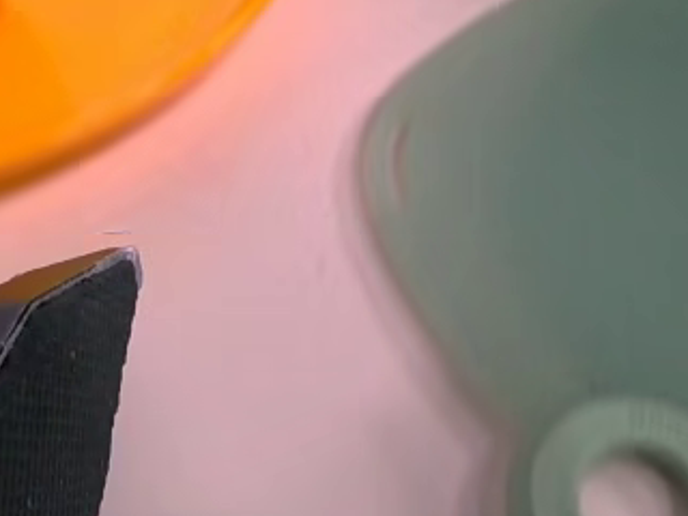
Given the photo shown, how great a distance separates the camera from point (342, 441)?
0.148 meters

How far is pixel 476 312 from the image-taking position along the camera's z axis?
16.1 cm

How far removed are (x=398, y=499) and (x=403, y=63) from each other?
0.109m

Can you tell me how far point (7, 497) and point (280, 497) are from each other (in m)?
0.076

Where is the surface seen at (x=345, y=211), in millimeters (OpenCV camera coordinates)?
(0, -10, 179)

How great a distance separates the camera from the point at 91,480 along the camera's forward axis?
8.8 centimetres

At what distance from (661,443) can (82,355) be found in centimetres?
9.8

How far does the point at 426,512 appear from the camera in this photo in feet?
0.457

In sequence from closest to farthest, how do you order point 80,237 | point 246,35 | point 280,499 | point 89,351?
point 89,351, point 280,499, point 80,237, point 246,35

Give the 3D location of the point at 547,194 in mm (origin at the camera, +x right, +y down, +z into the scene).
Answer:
(43, -13, 177)

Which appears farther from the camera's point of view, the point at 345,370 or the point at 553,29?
the point at 553,29

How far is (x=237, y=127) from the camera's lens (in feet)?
0.641

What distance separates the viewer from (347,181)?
7.24 inches

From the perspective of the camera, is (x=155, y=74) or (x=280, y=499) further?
(x=155, y=74)

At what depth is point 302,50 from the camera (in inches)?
8.30

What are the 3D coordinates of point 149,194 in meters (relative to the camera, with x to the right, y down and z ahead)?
(-0.042, -0.014, 0.184)

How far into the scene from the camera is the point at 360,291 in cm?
16.7

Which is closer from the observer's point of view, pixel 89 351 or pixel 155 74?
pixel 89 351

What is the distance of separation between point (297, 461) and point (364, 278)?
0.040m

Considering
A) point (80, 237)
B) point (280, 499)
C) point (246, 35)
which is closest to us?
point (280, 499)

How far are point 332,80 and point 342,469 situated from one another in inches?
3.87

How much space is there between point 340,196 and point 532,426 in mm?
64

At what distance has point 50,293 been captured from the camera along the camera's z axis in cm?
8.1
